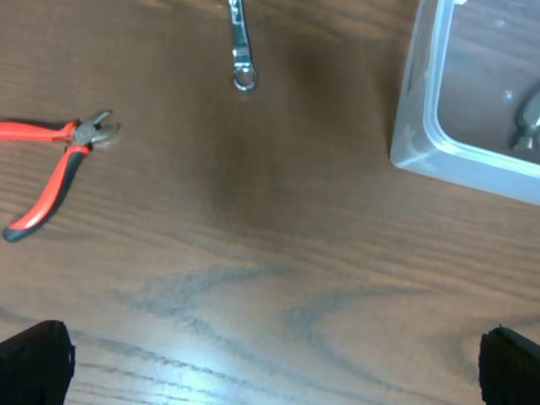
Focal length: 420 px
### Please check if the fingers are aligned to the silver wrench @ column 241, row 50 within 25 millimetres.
no

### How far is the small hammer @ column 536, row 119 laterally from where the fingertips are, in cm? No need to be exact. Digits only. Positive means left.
-20

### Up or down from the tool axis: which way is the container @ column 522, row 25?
up

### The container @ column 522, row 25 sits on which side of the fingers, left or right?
right

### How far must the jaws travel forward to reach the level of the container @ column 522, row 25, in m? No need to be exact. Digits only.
0.30

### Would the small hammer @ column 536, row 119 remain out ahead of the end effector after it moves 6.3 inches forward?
yes

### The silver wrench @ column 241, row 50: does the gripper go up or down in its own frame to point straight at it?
up

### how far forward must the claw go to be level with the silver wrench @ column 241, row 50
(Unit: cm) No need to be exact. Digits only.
26

